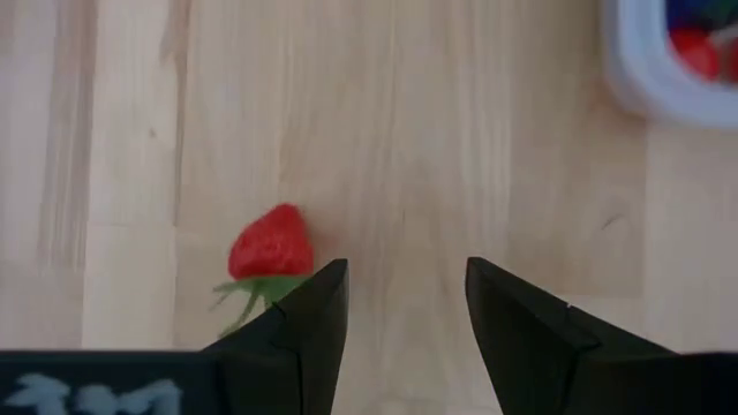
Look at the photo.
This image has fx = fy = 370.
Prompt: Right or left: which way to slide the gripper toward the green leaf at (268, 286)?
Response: The answer is left.

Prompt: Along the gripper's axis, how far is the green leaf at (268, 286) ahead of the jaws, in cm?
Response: Estimated 1.9 cm.

